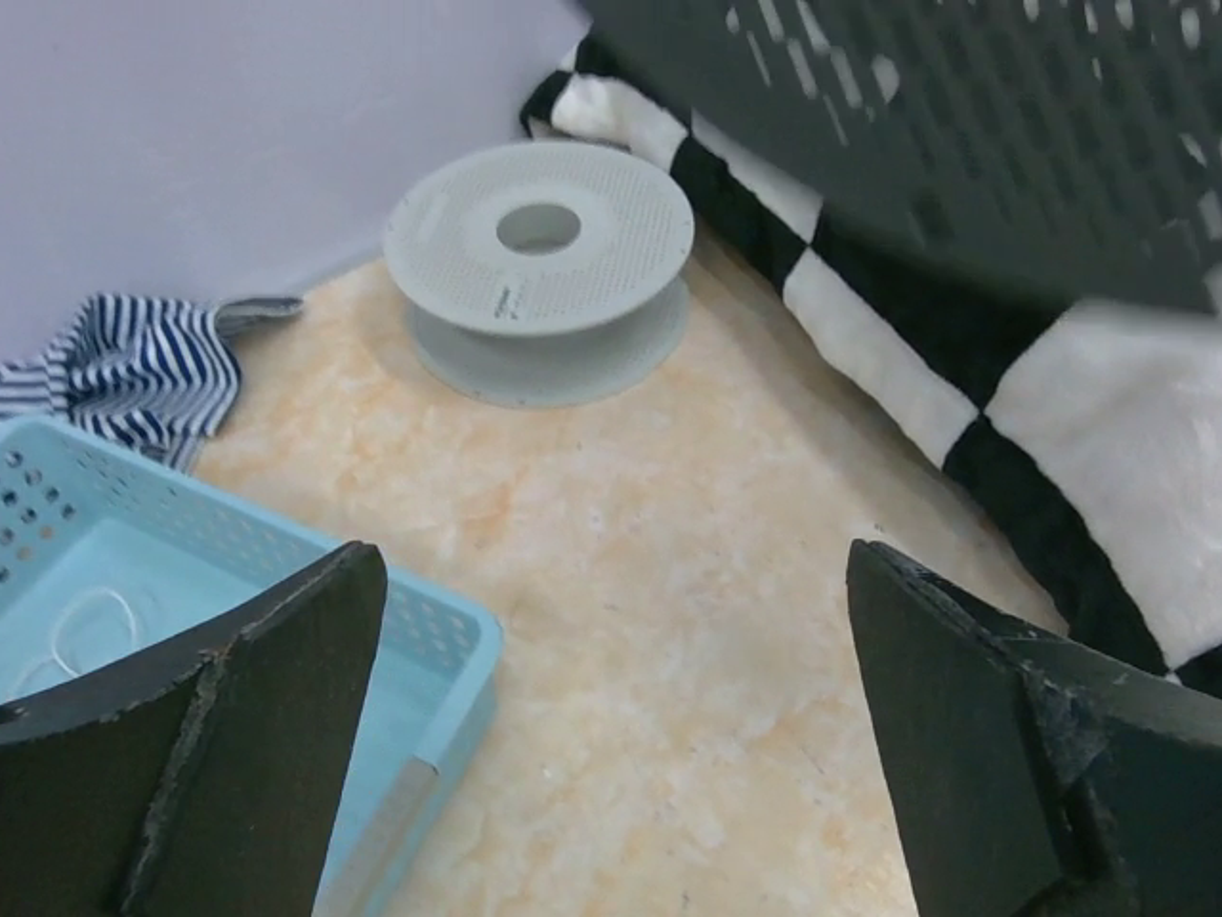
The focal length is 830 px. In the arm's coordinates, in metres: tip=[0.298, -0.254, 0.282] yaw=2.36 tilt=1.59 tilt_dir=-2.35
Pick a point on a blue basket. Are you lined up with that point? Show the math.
Blue basket: pixel (432, 621)
Where the gripper would land, going straight down: (642, 914)
Offset right in the picture ≈ -0.089 m
Offset up in the picture ≈ 0.102 m
Picture right, in the arm's axes = (cos(yaw), sin(yaw)) = (cos(2.36), sin(2.36)) = (-0.710, 0.704)
Picture up, in the arm's axes = (-sin(yaw), cos(yaw)) = (-0.704, -0.710)
Move = offset right × picture right + offset up × picture up = -0.089 × (-0.710, 0.704) + 0.102 × (-0.704, -0.710) = (-0.009, -0.135) m
Goal = tip + move = (0.298, -0.254) + (-0.009, -0.135) = (0.289, -0.389) m
Length of the move = √((-0.009)² + (-0.135)²) = 0.135 m
Lined up (within 0.02 m)? 0.135 ≥ 0.02, so no
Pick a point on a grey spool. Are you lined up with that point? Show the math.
Grey spool: pixel (537, 268)
Where the gripper would land, going straight down: (642, 914)
Offset right in the picture ≈ -0.056 m
Offset up in the picture ≈ 0.338 m
Picture right, in the arm's axes = (cos(yaw), sin(yaw)) = (cos(2.36), sin(2.36)) = (-0.710, 0.704)
Picture up, in the arm's axes = (-sin(yaw), cos(yaw)) = (-0.704, -0.710)
Move = offset right × picture right + offset up × picture up = -0.056 × (-0.710, 0.704) + 0.338 × (-0.704, -0.710) = (-0.198, -0.279) m
Goal = tip + move = (0.298, -0.254) + (-0.198, -0.279) = (0.100, -0.533) m
Length of the move = √((-0.198)² + (-0.279)²) = 0.342 m
Lined up (within 0.02 m)? 0.342 ≥ 0.02, so no
